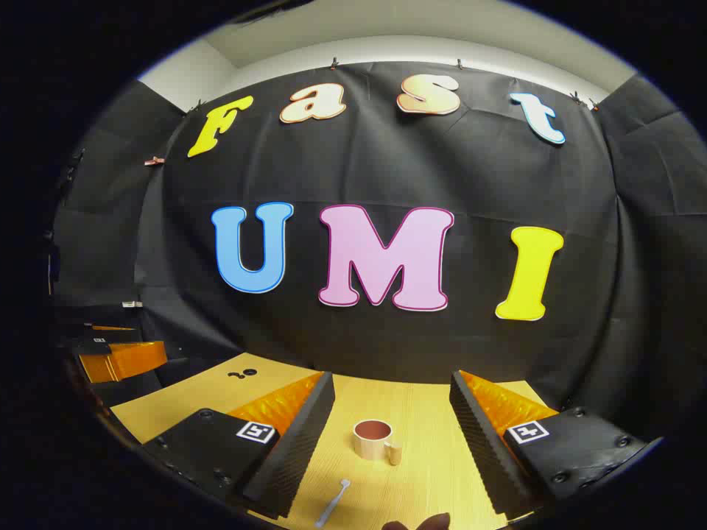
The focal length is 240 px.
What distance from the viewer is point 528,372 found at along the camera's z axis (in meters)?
0.540

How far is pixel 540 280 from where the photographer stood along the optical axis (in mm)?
507

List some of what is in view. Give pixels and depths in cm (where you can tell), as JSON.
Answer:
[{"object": "desktop", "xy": [427, 412], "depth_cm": 49.5}, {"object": "white toothbrush", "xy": [333, 502]}, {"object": "beige cup", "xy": [374, 439]}]

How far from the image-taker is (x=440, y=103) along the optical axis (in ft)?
1.710

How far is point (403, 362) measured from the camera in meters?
0.664

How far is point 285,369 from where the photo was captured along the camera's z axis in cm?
78.9

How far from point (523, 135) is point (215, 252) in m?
1.082

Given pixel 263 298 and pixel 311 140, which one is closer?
pixel 311 140

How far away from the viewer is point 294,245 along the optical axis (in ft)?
2.235

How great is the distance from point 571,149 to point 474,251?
1.798 feet

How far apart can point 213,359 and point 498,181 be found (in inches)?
51.72

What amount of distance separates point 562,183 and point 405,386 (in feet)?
2.898

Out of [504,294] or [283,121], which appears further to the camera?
[283,121]

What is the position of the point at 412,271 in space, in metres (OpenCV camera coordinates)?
(0.154, 0.019, 0.609)

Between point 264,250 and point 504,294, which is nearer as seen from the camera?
point 504,294

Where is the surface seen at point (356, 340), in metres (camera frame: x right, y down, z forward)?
(0.005, 0.263, 0.693)

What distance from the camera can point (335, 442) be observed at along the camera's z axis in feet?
1.299

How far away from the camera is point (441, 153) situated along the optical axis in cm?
55.0
